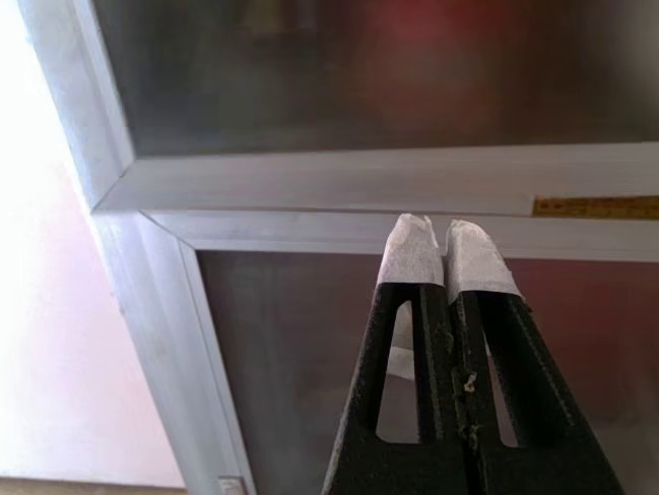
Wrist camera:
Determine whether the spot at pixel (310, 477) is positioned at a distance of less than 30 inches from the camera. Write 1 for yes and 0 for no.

1

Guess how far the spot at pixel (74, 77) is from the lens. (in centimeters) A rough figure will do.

about 39 centimeters

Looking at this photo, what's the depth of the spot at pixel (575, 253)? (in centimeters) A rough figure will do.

about 40 centimeters

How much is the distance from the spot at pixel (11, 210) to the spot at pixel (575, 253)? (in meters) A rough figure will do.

about 0.60 meters

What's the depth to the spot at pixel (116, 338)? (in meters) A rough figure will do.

about 0.85 meters

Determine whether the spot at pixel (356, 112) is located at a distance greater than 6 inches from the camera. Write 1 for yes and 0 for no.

1

